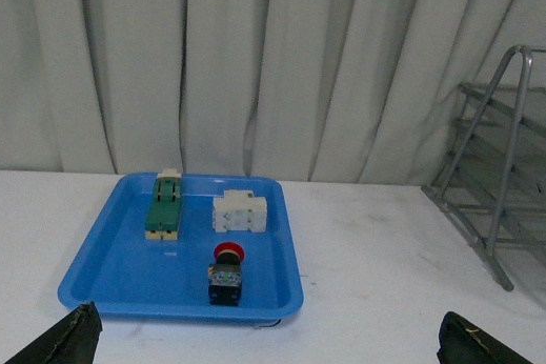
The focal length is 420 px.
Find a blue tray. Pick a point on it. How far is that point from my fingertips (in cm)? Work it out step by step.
Where the fingertips would meet: at (261, 308), depth: about 10.2 cm
Blue tray: at (115, 266), depth: about 52.9 cm
Forward = object depth - fingertip depth = 52.9 - 10.2 = 42.7 cm
Right of the fingertips: about -14.7 cm
Down from the fingertips: about 3.8 cm
Straight-line distance = sqrt(forward^2 + right^2 + down^2) = sqrt(42.7^2 + (-14.7)^2 + 3.8^2) = 45.3 cm
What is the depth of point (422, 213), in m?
0.672
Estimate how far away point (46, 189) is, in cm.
69.9
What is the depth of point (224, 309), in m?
0.431
